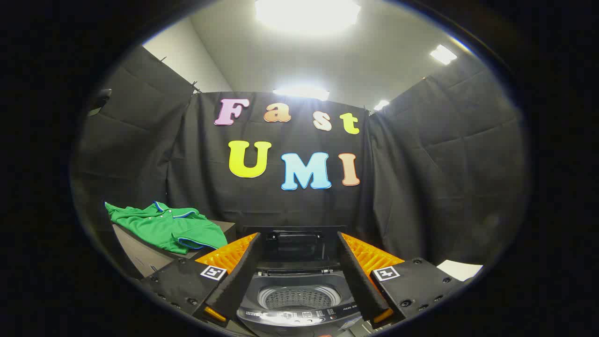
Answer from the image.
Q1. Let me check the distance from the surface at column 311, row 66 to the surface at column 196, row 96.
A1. 198.7 centimeters

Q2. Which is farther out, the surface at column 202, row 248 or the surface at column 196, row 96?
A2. the surface at column 196, row 96

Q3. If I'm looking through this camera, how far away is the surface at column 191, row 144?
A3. 91.7 centimeters

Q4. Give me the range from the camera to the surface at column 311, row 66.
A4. 198.6 centimeters

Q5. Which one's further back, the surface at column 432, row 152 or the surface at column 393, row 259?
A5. the surface at column 432, row 152

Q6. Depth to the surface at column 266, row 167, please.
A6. 107.5 centimeters

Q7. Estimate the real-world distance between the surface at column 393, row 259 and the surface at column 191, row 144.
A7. 129.6 centimeters

